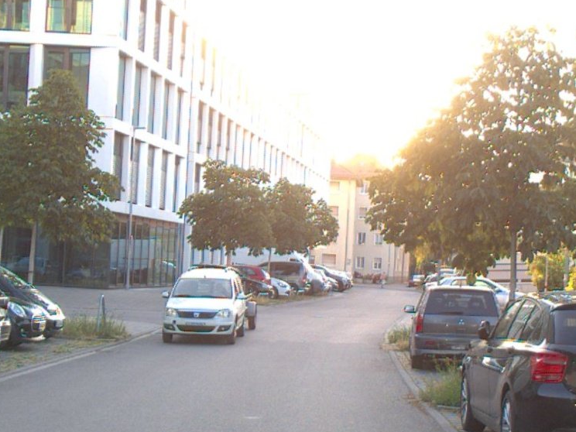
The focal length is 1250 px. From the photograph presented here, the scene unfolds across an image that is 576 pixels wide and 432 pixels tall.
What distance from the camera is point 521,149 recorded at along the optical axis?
1560 cm

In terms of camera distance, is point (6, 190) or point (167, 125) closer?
point (6, 190)

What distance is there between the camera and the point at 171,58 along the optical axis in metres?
65.6

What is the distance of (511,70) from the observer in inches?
640

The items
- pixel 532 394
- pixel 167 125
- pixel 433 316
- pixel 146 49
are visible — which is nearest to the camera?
pixel 532 394

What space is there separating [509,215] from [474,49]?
6.82 feet

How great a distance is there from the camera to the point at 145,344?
28.3m

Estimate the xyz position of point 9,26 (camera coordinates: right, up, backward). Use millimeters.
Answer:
(-12350, 7992, -55546)

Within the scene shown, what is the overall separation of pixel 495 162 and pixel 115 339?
14.8 m

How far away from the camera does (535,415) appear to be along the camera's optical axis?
9674 mm

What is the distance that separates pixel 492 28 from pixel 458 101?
109 centimetres

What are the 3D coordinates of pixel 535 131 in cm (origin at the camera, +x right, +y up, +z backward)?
(316, 102, -1609)

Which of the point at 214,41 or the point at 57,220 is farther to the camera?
the point at 214,41

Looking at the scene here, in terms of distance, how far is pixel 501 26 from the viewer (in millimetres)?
16426

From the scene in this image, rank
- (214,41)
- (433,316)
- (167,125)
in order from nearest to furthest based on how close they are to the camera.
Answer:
(433,316) → (167,125) → (214,41)

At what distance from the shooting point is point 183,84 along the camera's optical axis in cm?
6688

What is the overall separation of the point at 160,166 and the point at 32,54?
1017 centimetres

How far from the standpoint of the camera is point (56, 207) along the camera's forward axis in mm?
27891

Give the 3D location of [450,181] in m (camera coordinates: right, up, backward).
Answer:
(2.08, 0.42, -16.08)

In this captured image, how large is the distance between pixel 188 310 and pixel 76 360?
5917 mm

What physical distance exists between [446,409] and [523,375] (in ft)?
17.4

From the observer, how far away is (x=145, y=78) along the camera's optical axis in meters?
60.3

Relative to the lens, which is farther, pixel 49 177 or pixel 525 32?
pixel 49 177
